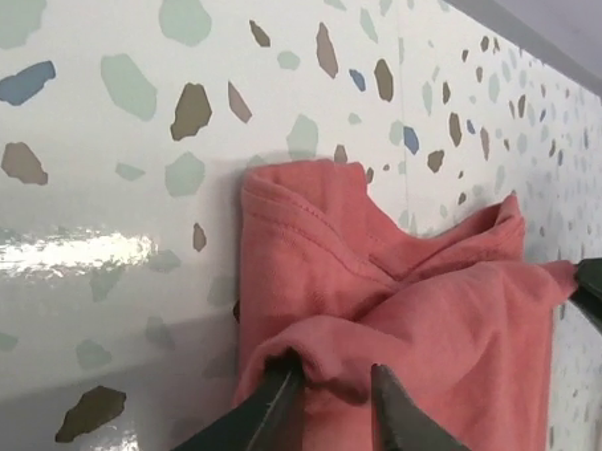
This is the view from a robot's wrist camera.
[request] How far apart are the fingertips and the red cloth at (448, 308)?
Options: 24.8 cm | 3.4 cm | 12.8 cm | 6.6 cm
[reply] 6.6 cm
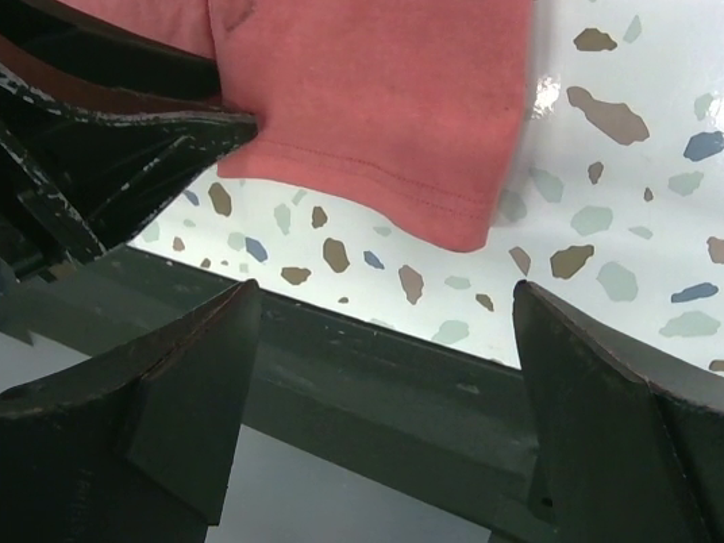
[request] How far apart are the fingertips and the red cloth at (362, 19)?
Options: 4.0 cm | 18.8 cm | 6.7 cm | 11.2 cm
[reply] 11.2 cm
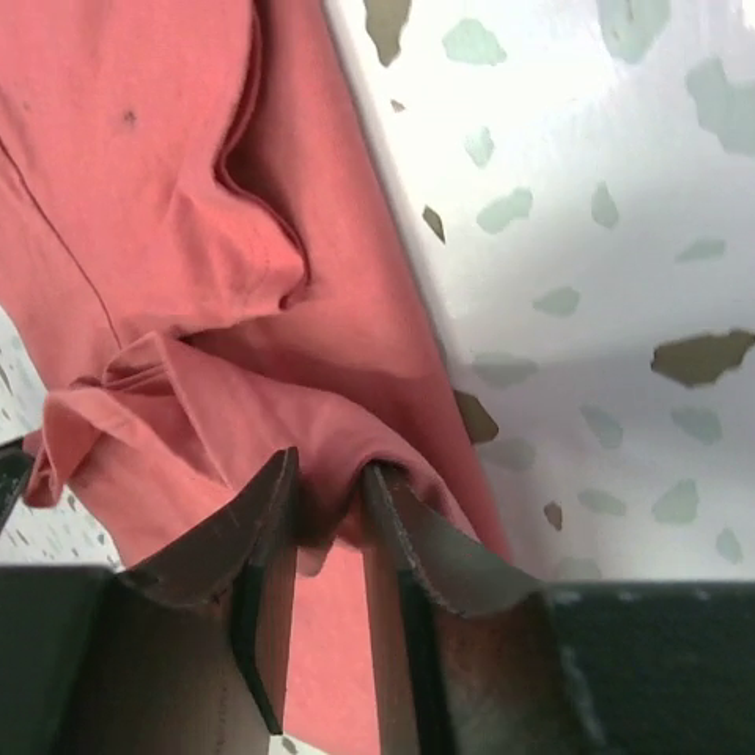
[request] How far apart are the fingertips and the red cloth at (151, 173)?
Options: 11.6 cm | 24.7 cm
[reply] 11.6 cm
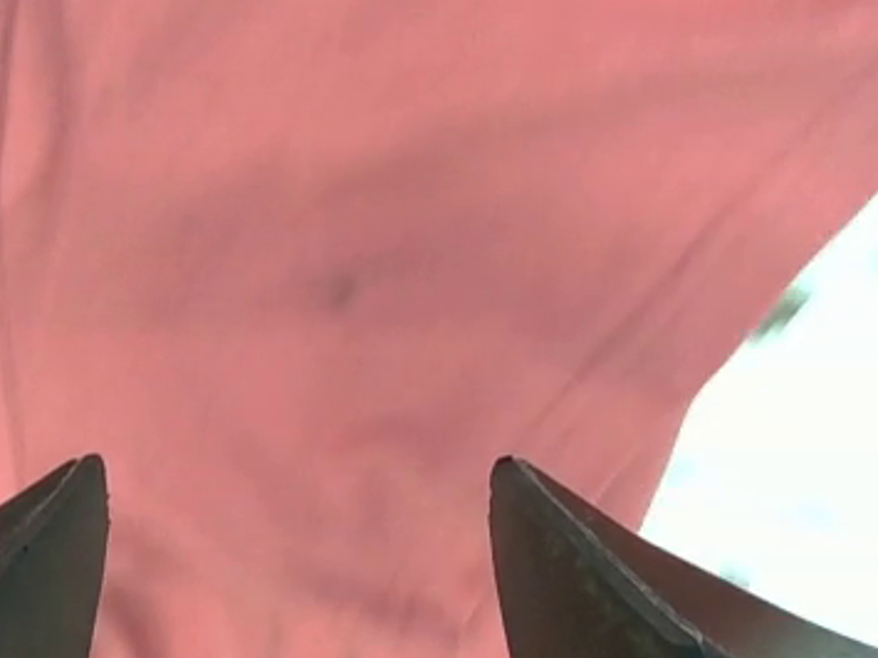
[request] How far apart are the fingertips and the red cloth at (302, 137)?
Options: 12.3 cm | 18.2 cm | 8.3 cm | 26.9 cm
[reply] 8.3 cm
